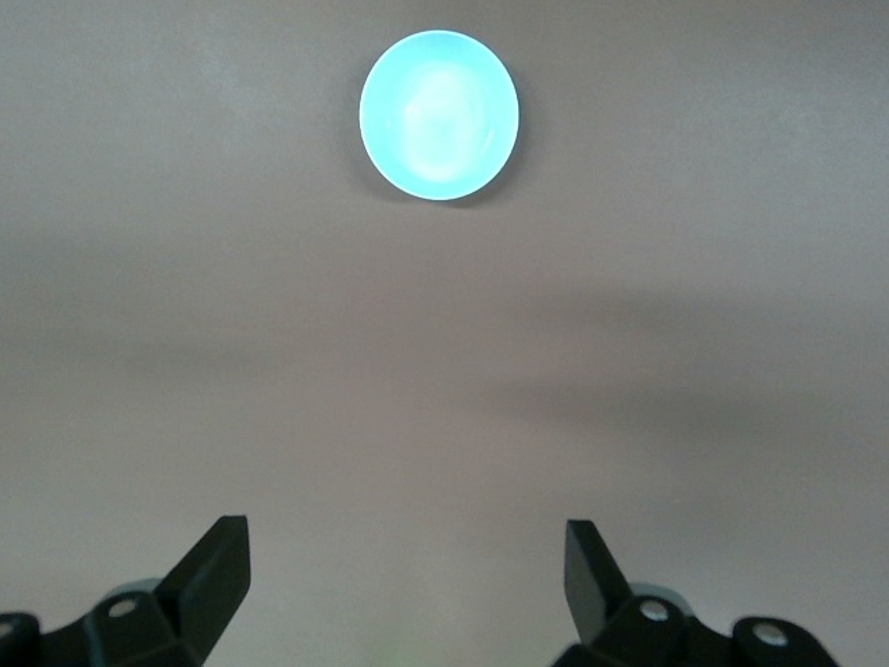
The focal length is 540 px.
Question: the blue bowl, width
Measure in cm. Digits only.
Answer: 12.4

